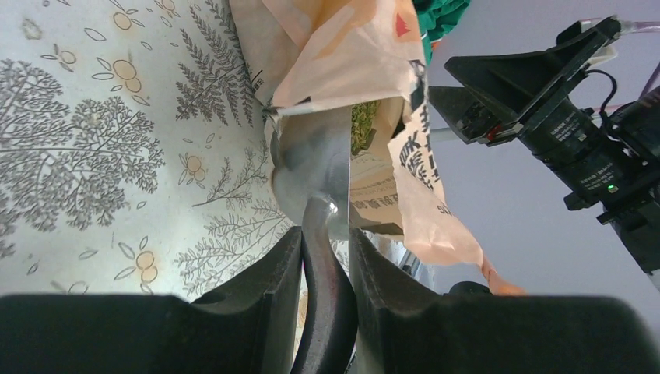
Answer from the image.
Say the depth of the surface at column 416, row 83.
Looks like 173 millimeters.
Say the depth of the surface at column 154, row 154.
Looks like 177 millimeters.
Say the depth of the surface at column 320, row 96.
Looks like 157 millimeters.
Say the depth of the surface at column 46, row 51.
Looks like 136 millimeters.
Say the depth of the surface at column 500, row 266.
Looks like 744 millimeters.
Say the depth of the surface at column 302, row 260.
Looks like 127 millimeters.
